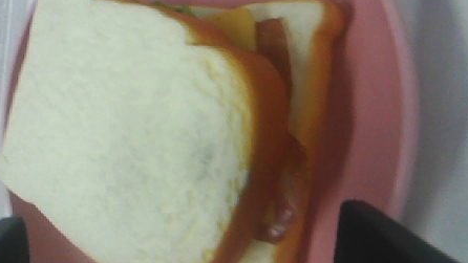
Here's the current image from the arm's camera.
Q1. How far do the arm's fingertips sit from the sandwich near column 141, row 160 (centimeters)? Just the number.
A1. 7.2

